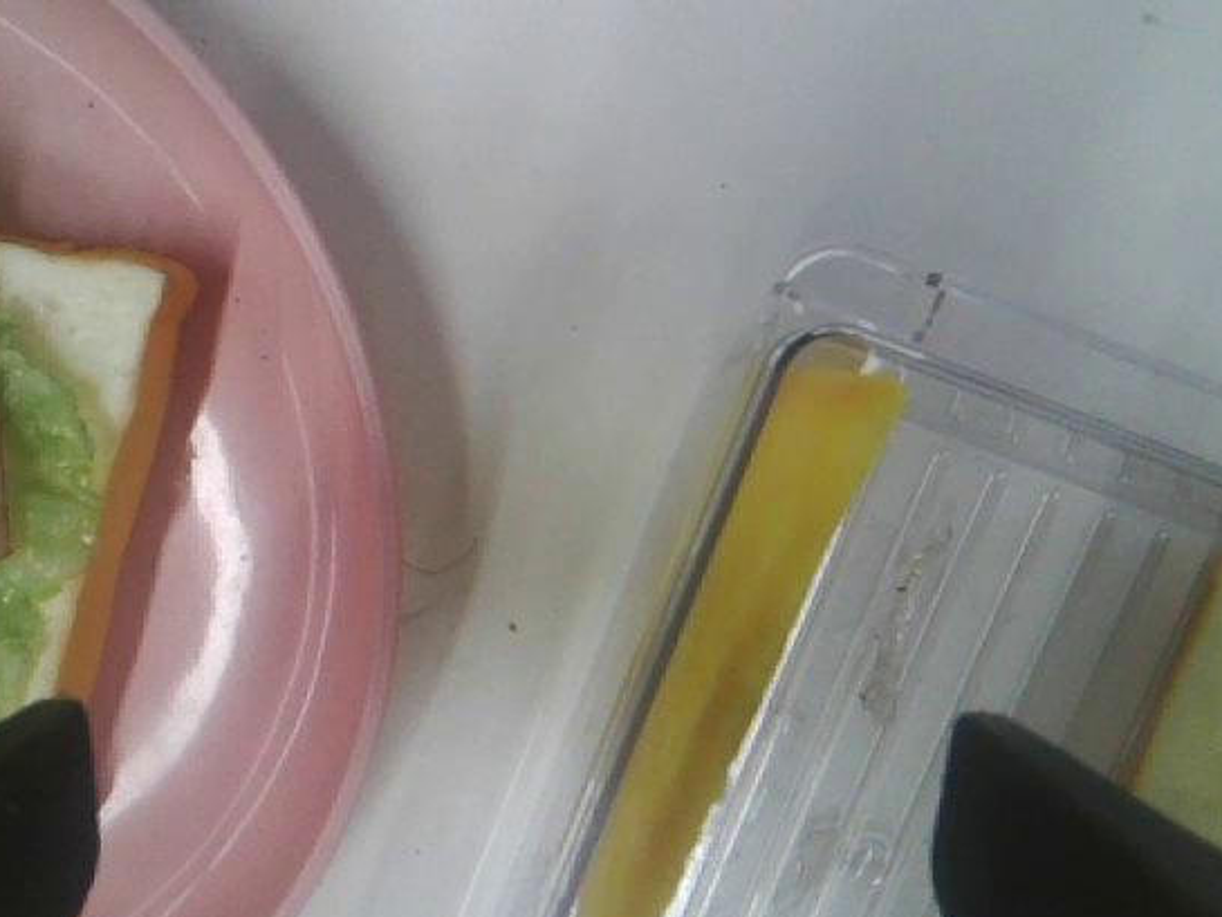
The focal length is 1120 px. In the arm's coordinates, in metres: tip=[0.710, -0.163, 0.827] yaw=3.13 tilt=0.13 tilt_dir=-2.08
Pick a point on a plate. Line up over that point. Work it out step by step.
Plate: pixel (30, 117)
Where the gripper would land: (490, 557)
Error right in the picture ≈ -0.072 m
Error up in the picture ≈ 0.072 m
Picture right, in the arm's axes = (cos(yaw), sin(yaw)) = (cos(3.13), sin(3.13)) = (-1.000, 0.012)
Picture up, in the arm's axes = (-sin(yaw), cos(yaw)) = (-0.012, -1.000)
Move = error right * picture right + error up * picture up = -0.072 * (-1.000, 0.012) + 0.072 * (-0.012, -1.000) = (0.071, -0.073) m
New position = tip + move = (0.710, -0.163) + (0.071, -0.073) = (0.781, -0.236) m
Distance to move = sqrt(0.071^2 + (-0.073)^2) = 0.102 m
Lined up to begin with (within 0.02 m)? 0.102 >= 0.02, so no
